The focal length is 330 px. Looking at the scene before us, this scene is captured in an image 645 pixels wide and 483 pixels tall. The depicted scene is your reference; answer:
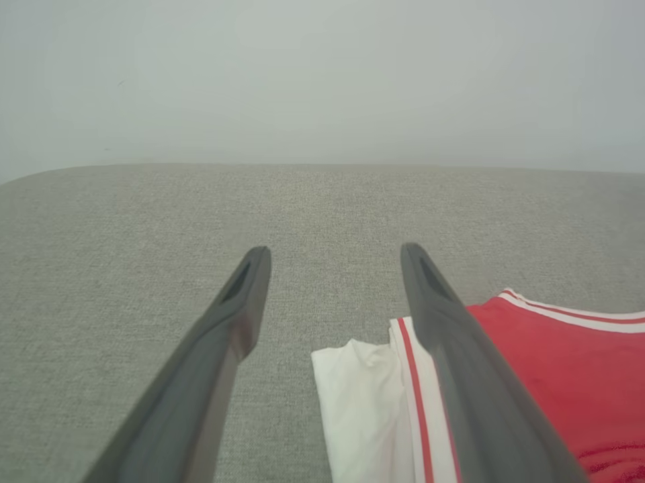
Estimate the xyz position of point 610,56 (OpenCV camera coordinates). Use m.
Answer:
(0.439, -0.284, 0.440)

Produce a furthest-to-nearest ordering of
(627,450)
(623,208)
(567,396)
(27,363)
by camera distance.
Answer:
(623,208) > (27,363) > (567,396) > (627,450)

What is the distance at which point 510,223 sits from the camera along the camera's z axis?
0.950 ft

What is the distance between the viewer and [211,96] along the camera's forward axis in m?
0.51

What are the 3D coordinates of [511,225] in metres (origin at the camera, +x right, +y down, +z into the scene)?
(0.174, -0.014, 0.288)

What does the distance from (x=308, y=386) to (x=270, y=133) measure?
17.60 inches

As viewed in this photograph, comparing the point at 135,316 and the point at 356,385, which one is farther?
the point at 135,316

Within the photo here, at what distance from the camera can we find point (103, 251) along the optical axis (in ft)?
0.90

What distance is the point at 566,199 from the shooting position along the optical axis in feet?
1.07

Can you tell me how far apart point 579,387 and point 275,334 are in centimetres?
18.2

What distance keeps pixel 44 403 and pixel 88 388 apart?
0.075 feet

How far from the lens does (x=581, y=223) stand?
29.2cm

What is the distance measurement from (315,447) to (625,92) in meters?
0.68

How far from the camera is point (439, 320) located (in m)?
0.08

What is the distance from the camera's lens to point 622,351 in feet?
0.62

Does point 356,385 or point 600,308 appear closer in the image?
point 356,385

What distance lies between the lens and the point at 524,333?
202 mm

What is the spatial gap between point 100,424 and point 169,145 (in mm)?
485

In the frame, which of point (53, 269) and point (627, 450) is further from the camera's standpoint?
point (53, 269)

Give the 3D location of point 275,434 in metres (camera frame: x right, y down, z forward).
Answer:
(-0.024, 0.098, 0.169)

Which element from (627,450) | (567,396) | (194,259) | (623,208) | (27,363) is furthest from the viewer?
(623,208)

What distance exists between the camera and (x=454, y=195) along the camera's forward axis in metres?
0.33

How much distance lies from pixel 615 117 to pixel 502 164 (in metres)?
0.20
